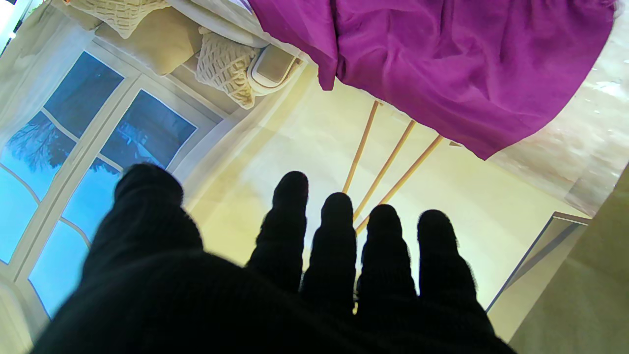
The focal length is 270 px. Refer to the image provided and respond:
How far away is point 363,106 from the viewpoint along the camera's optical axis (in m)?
0.64

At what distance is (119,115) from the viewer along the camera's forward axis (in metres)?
0.77

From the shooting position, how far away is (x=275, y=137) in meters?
0.71

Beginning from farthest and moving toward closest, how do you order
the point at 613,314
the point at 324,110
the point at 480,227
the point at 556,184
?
1. the point at 324,110
2. the point at 480,227
3. the point at 556,184
4. the point at 613,314

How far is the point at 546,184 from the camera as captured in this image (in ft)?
1.38

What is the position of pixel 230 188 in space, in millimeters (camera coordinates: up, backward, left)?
(-38, -676, 218)

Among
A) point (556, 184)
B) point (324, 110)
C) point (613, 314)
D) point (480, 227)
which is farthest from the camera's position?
point (324, 110)

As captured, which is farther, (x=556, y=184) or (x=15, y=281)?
(x=15, y=281)

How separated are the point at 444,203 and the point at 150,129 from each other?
2.525 ft

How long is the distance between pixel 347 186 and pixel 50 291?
86.3cm

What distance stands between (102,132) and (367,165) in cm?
75.6

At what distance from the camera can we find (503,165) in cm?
47.0

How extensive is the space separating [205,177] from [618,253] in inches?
27.58

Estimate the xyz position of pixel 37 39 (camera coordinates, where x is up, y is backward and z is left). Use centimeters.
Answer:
(42.5, -83.4, 89.3)

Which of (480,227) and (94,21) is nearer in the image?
(480,227)

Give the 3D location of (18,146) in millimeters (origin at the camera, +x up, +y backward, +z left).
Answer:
(80, -799, 908)

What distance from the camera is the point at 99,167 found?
2.476ft

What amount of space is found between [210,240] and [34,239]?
555 millimetres

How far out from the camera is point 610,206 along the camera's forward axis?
17.7 centimetres

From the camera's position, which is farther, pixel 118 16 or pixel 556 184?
pixel 118 16

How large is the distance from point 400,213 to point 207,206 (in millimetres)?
466

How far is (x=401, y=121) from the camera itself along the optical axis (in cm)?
60.2

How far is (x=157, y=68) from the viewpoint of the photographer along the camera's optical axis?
776 millimetres
